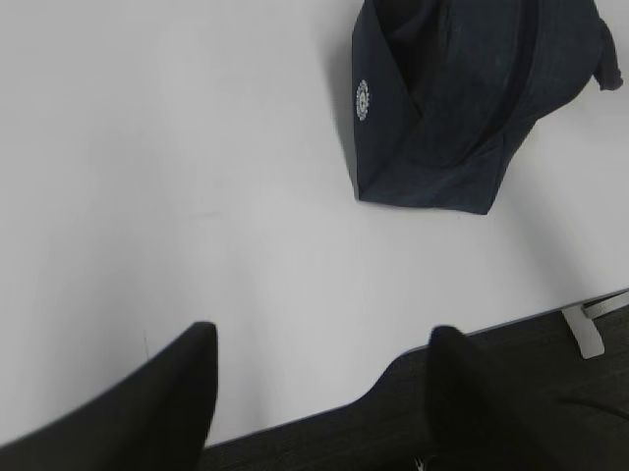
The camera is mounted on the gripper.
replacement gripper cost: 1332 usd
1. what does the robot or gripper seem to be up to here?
it seems to be reaching toward a dark fabric item on a white table, maybe to pick it up or handle it.
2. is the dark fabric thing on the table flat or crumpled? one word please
crumpled
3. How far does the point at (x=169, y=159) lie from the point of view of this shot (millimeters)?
Around 462 millimeters.
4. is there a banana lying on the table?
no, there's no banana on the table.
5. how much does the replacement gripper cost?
1332 usd
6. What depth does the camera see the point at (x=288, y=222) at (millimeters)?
439 millimeters or so.
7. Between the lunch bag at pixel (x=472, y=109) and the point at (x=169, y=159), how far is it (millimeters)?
roughly 281 millimeters
